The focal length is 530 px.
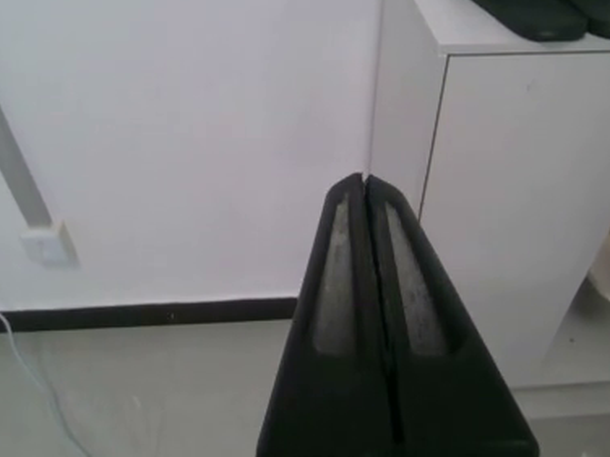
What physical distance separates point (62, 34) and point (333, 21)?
0.396m

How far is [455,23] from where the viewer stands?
51.6 cm

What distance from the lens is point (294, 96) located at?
0.854m

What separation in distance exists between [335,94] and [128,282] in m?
0.599

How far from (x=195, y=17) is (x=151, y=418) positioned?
2.549ft

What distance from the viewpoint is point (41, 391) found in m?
1.112

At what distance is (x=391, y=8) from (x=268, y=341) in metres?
0.770

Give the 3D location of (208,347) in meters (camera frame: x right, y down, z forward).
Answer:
(-0.213, 0.263, 1.180)

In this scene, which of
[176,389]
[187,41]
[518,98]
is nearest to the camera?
[518,98]

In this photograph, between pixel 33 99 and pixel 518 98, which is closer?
pixel 518 98

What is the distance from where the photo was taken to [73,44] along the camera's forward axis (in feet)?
2.539

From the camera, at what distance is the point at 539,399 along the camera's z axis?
3.632ft

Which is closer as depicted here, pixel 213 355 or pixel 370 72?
pixel 370 72

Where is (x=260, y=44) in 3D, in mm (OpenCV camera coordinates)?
(-67, -280, 794)

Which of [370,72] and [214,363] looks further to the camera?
[214,363]

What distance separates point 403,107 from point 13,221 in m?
0.753

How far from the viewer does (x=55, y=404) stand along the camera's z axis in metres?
1.096

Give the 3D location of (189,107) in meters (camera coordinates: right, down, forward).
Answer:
(-0.188, -0.197, 0.856)

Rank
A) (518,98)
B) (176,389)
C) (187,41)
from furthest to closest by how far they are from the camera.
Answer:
(176,389)
(187,41)
(518,98)

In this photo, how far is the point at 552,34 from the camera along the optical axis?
481mm

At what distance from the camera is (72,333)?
47.15 inches

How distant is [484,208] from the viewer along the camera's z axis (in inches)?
25.14

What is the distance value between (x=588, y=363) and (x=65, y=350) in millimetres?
1087
